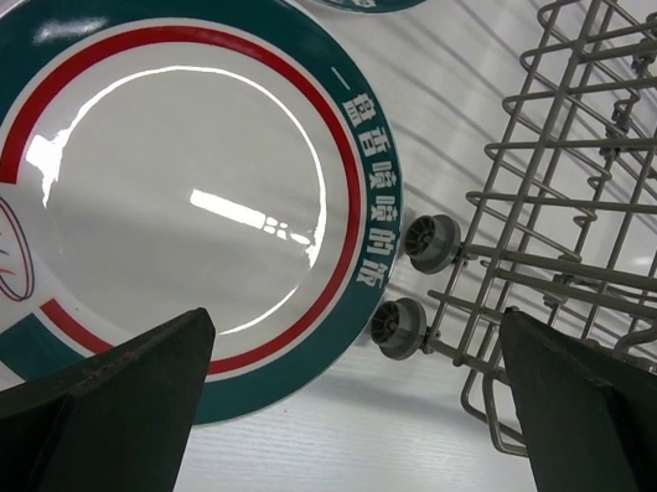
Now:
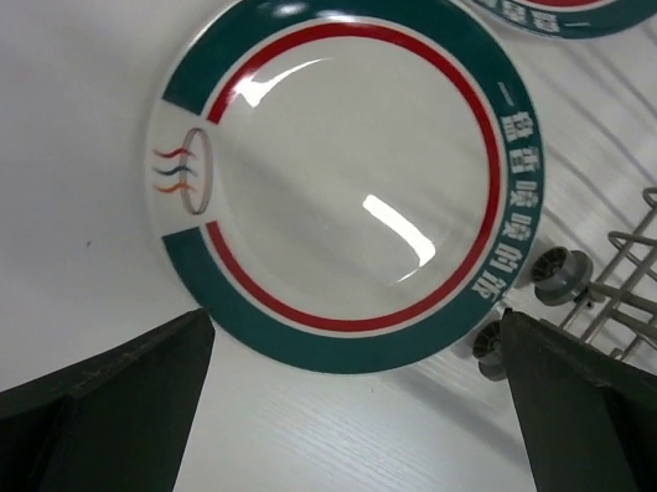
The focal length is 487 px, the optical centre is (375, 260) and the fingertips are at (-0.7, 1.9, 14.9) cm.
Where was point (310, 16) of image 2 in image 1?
[97, 28]
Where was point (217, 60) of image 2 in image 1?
out of view
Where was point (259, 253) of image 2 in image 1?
[119, 317]
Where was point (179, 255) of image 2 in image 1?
[18, 358]
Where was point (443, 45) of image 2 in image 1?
[263, 37]
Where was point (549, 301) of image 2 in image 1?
[430, 270]
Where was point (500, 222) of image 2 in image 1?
[366, 208]
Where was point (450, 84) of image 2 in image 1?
[281, 78]
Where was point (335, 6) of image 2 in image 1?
[124, 12]
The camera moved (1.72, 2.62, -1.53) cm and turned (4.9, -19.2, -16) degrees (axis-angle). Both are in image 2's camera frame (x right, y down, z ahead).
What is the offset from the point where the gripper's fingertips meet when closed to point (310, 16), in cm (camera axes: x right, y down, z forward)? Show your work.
Match in image 1: (97, 28)
Lens distortion: small
Corrected for the turn = (97, 28) rotated by (-4.9, 19.2, 16) degrees = (346, 59)
Disparity in y = 59 - 16 = 43 px
Pixels from centre = 59 - 260 = -201 px
Depth = (focal length * move down - pixels from centre * move ahead) / disparity = (487 * 2.62 - (-201) * (-1.53)) / 43 = (1275.94 - 307.53) / 43 = 968.41 / 43 = 22.5 cm
Right of the camera = (x - centre x) * depth / focal length = (310 - 375) * 22.5 / 487 = -3.0 cm
Down from the camera = (y - centre y) * depth / focal length = (16 - 260) * 22.5 / 487 = -11.3 cm
Offset = (right, down, depth) - fingertips = (-3.0, -11.3, 22.5) - (-0.7, 1.9, 14.9) = (-2.3, -13.2, 7.6) cm
Between the fingers? no
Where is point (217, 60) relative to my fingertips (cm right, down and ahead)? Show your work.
Match in image 1: out of view, so can't triangulate
Estimated depth ~ 21.9 cm
Right of the camera = (x - centre x) * depth / focal length = (217 - 375) * 21.9 / 487 = -7.1 cm
Down from the camera = (y - centre y) * depth / focal length = (60 - 260) * 21.9 / 487 = -9.0 cm
Offset = (right, down, depth) - fingertips = (-7.1, -9.0, 21.9) - (-0.7, 1.9, 14.9) = (-6.4, -10.9, 7.0) cm
Between the fingers? no
